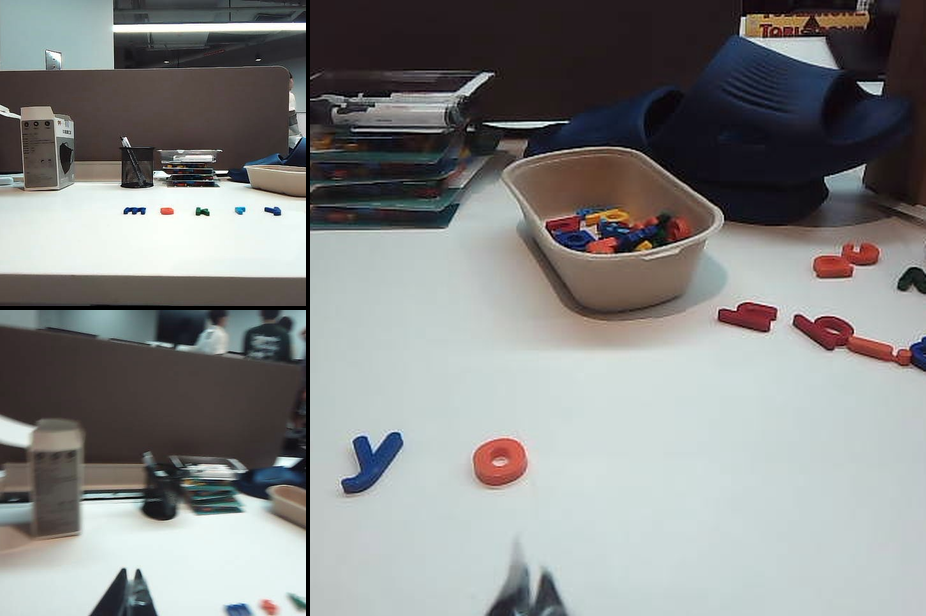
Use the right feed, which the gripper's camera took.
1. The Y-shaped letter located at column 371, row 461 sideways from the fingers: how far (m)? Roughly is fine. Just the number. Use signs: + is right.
-0.10
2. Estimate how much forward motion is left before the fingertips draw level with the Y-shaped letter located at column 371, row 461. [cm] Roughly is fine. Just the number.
16
